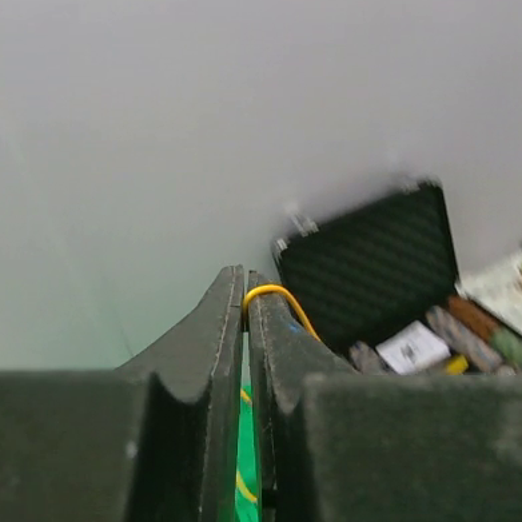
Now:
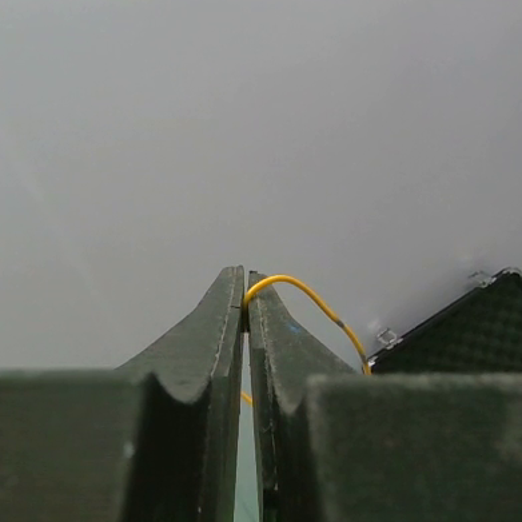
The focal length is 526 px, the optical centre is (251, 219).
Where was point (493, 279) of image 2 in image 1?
[416, 188]
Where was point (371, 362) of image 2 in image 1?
[282, 243]
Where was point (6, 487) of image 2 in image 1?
on the gripper
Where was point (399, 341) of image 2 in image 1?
[316, 230]
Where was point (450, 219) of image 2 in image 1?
[390, 117]
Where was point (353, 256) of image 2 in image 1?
[287, 136]
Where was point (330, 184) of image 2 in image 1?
[281, 53]
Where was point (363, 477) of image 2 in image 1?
on the gripper
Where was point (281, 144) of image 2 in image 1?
out of view
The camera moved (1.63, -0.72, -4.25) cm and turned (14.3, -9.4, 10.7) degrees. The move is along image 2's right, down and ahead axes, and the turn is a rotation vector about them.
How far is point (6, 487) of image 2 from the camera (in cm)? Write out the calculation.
Same point in image 1: it moves with the camera, so can't triangulate
Depth ≈ 2.9 cm
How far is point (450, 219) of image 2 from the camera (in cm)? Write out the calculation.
Same point in image 1: (390, 117)
Lens distortion: small
Without the rotation = (390, 117) rotated by (-14.3, 9.4, -10.7) degrees = (472, 214)
Disparity in x = 472 - 450 = 22 px
Pixels from centre = 472 - 251 = 221 px
Depth = (focal length × move right - pixels from centre × move ahead) / disparity = (526 × 1.63 - 221 × (-4.25)) / 22 = (857.38 - (-939.25)) / 22 = 1796.63 / 22 = 81.7 cm
